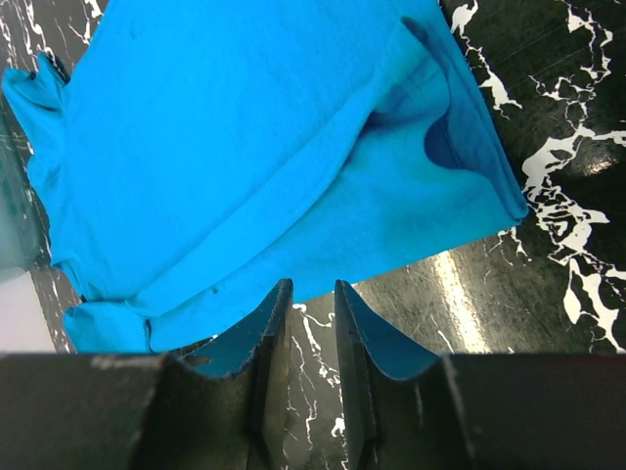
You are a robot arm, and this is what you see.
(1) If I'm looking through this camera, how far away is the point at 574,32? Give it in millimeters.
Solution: 155 mm.
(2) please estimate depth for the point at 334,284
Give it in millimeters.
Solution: 249 mm.
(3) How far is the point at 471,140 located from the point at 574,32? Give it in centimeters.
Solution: 5.6 cm.
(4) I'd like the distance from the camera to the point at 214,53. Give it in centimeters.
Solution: 28.7 cm.
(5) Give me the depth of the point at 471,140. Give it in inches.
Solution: 7.2 in.
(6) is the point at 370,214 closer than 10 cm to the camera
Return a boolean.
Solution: False
